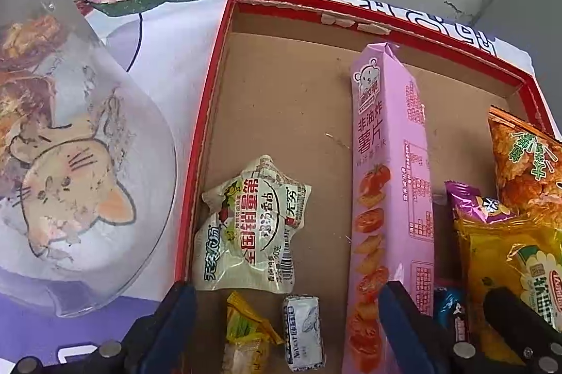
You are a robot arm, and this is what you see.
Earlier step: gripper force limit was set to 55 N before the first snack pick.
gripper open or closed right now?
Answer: open
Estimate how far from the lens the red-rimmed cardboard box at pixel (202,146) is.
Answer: Close to 0.148 m.
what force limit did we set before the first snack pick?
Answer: 55 N
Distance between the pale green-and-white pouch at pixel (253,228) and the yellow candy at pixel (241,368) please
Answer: Around 0.068 m, point to point.
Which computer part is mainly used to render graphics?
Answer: the GPU
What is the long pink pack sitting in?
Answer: the red-rimmed cardboard box
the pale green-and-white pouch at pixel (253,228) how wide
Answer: The pale green-and-white pouch at pixel (253,228): about 0.044 m.
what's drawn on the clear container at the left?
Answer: There's a cartoon animal face with orange ears and whiskers on it.
